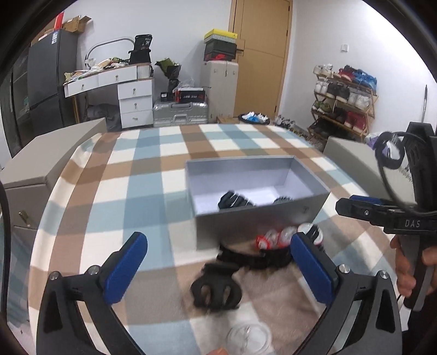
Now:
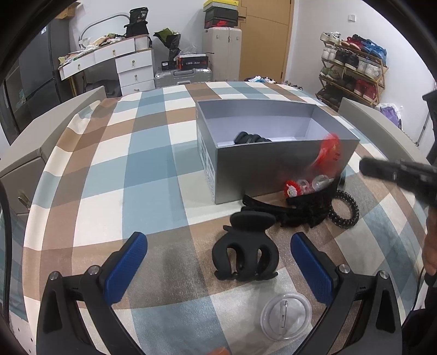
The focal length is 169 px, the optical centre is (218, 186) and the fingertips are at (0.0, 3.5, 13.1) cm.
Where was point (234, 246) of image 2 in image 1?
[208, 284]
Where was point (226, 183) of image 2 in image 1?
[206, 236]
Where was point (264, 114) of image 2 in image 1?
[246, 170]
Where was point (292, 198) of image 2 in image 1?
[261, 249]
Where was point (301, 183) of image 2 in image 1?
[271, 235]
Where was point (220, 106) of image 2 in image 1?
[205, 166]
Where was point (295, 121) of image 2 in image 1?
[275, 172]
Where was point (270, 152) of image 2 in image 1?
[245, 214]
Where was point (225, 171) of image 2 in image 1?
[204, 228]
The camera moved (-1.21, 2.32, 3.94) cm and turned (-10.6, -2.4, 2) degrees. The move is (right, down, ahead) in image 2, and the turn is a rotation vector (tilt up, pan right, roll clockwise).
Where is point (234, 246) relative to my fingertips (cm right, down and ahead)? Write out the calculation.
In image 1: (208, 284)
Lens distortion: too large to triangulate
Estimated depth: about 10.7 cm
Right of the camera = (x - centre x) * depth / focal length = (234 - 218) * 10.7 / 169 = 1.0 cm
Down from the camera = (y - centre y) * depth / focal length = (246 - 186) * 10.7 / 169 = 3.8 cm
Offset = (right, down, depth) - fingertips = (1.0, 3.8, 10.7) - (0.0, 3.5, 13.1) = (1.0, 0.3, -2.4) cm
Between the fingers? yes
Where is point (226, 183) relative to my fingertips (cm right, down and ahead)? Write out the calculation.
In image 1: (206, 236)
Lens distortion: too large to triangulate
Estimated depth: about 13.8 cm
Right of the camera = (x - centre x) * depth / focal length = (226 - 218) * 13.8 / 169 = 0.7 cm
Down from the camera = (y - centre y) * depth / focal length = (183 - 186) * 13.8 / 169 = -0.2 cm
Offset = (right, down, depth) - fingertips = (0.7, -0.2, 13.8) - (0.0, 3.5, 13.1) = (0.7, -3.7, 0.7) cm
Between the fingers? no
